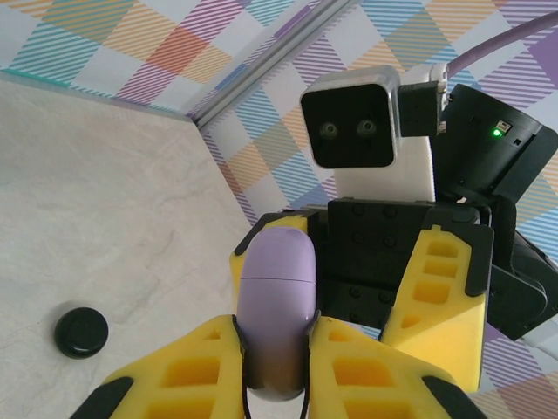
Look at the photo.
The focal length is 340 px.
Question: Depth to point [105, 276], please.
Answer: Close to 40.0 cm.

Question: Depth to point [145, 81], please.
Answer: Close to 62.8 cm.

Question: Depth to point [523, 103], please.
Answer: Close to 59.5 cm.

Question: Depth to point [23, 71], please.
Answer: Close to 46.9 cm.

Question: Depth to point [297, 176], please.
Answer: Close to 78.4 cm.

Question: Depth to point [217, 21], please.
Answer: Close to 59.3 cm.

